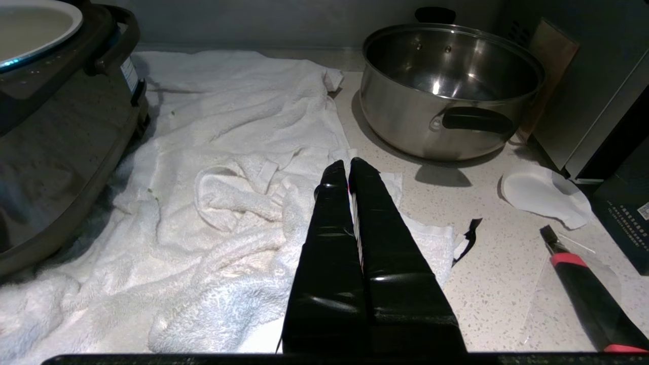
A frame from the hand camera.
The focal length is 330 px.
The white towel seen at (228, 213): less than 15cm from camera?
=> Nope
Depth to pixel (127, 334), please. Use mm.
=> Its depth is about 293mm.
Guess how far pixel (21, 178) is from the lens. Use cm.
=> 27.0cm, roughly.
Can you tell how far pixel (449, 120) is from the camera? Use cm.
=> I'd say 35.7cm.
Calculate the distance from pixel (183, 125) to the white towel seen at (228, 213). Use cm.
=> Close to 19.8cm.
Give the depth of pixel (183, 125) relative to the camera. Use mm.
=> Looks like 493mm.
